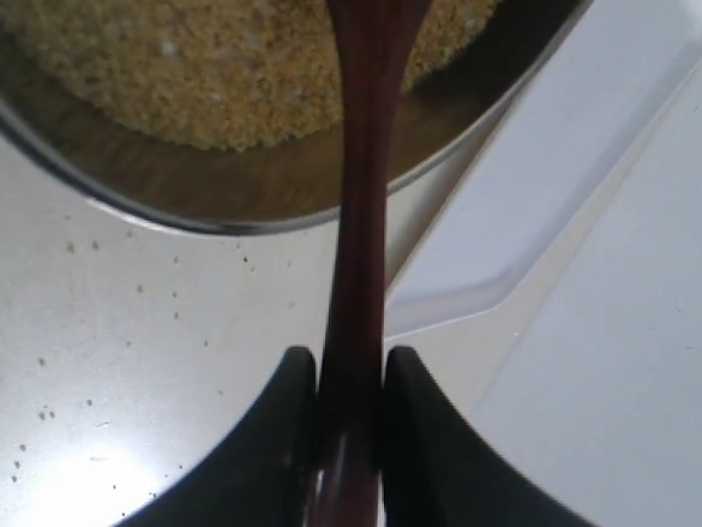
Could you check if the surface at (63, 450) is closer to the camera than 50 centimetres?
Yes.

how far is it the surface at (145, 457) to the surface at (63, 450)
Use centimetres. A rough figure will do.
About 5 centimetres.

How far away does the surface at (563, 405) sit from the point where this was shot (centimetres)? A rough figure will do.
About 66 centimetres.

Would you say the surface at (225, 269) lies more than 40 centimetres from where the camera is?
No.

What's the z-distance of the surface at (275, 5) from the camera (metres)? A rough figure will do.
About 0.11 metres.

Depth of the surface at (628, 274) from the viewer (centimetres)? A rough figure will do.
About 54 centimetres.

